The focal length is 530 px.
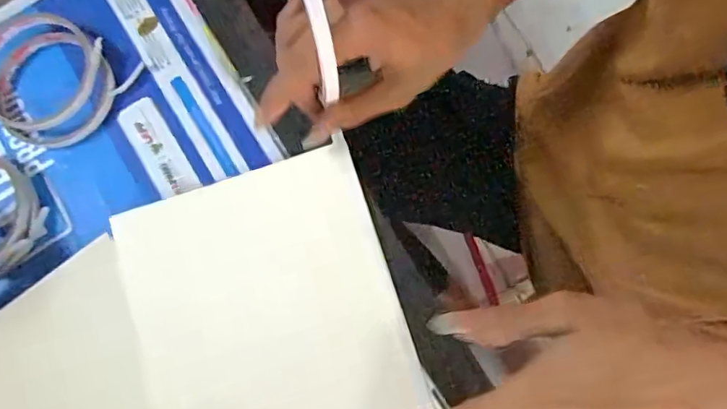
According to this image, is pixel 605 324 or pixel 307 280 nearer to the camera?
pixel 605 324

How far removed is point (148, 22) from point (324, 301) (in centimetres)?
23.5

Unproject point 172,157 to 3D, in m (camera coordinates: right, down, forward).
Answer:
(-0.130, -0.032, 0.360)

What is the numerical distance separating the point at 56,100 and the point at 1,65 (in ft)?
0.140

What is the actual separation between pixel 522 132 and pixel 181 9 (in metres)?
0.313

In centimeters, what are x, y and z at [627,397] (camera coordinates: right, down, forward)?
(12.7, 9.3, 25.3)

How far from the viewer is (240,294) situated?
37.4 centimetres

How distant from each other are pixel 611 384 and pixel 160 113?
12.63 inches

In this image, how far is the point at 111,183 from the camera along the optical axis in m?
0.358

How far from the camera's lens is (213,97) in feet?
1.190

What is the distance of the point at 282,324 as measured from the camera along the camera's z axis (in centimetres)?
36.7

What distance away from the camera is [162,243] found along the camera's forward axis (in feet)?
1.217

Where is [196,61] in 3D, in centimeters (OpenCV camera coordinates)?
(-11.7, -10.1, 37.0)

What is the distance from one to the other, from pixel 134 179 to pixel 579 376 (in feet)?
0.974

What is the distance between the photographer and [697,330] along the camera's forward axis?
25.8 centimetres

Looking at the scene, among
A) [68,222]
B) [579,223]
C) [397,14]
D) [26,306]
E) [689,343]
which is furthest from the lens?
[579,223]

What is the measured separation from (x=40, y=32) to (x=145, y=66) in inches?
3.09

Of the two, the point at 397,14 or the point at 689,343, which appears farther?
the point at 397,14

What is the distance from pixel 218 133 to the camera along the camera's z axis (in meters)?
0.356

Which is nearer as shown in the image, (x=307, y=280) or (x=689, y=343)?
(x=689, y=343)

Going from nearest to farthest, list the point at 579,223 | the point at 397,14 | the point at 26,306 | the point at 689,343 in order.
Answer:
the point at 689,343 → the point at 397,14 → the point at 26,306 → the point at 579,223

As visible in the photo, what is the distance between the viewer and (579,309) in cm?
27.0

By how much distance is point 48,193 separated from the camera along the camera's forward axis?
1.205 ft
